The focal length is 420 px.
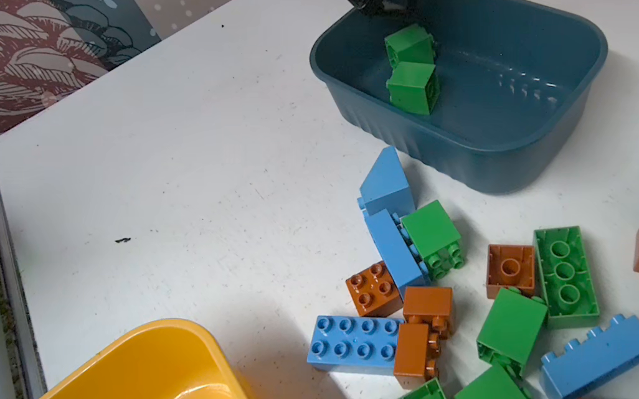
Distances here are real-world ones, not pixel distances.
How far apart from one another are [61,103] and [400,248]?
535mm

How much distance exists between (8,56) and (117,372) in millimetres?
536

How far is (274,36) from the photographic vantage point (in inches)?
23.18

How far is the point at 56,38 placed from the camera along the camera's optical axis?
0.69 meters

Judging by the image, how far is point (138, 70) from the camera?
0.64 m

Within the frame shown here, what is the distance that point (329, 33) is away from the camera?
1.378 feet

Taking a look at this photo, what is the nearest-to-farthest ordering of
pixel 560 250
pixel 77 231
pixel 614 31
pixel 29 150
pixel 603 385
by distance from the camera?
pixel 603 385
pixel 560 250
pixel 614 31
pixel 77 231
pixel 29 150

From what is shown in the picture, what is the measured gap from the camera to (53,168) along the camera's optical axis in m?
0.56

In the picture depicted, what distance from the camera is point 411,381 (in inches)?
9.81

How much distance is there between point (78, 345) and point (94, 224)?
12.6 cm

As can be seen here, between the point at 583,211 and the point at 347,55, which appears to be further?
the point at 347,55

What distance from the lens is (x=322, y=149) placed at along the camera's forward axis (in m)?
0.43

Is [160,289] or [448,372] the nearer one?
[448,372]

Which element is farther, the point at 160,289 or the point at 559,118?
the point at 160,289

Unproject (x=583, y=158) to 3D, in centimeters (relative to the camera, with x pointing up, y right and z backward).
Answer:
(3.4, 22.1, -31.6)

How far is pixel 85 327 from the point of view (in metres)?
0.40

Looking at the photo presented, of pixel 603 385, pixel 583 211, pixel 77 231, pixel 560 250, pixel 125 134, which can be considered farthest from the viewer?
pixel 125 134

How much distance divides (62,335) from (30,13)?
441mm

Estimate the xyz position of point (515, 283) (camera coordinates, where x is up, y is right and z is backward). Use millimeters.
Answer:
(-54, 135, -263)

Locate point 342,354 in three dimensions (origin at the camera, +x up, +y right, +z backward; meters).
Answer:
(-0.096, 0.017, -0.275)

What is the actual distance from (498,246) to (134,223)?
348mm

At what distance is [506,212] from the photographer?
315mm

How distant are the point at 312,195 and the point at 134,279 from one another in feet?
0.55
